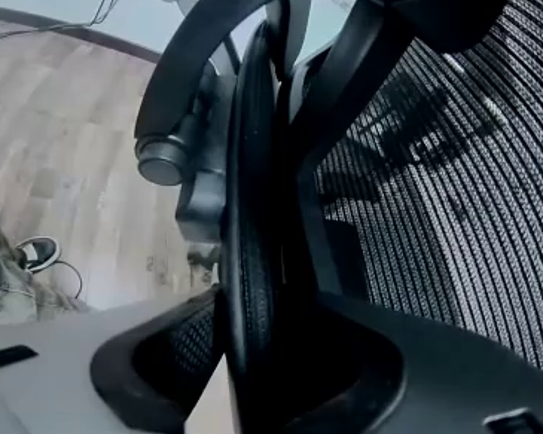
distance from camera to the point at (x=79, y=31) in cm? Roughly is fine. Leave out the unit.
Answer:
85
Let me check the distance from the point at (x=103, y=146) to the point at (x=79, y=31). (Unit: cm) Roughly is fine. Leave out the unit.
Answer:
99
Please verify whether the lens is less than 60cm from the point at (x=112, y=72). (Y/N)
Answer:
N
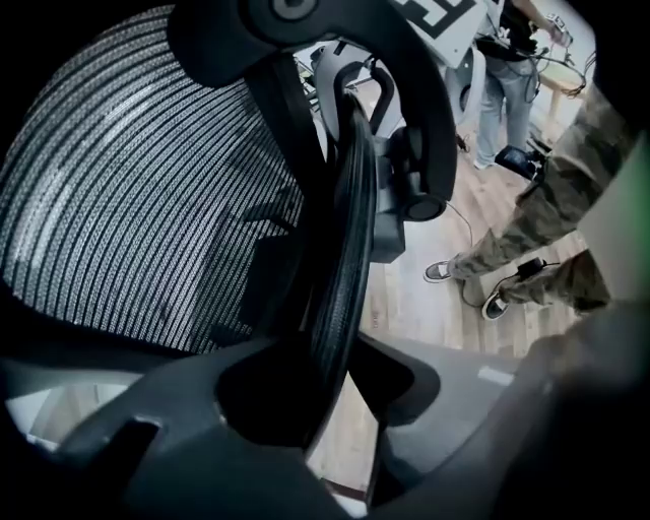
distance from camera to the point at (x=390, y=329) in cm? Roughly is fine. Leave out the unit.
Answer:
80
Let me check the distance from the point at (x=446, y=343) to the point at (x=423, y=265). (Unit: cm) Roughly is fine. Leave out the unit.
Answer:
46
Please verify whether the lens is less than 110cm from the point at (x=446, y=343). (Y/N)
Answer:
Y
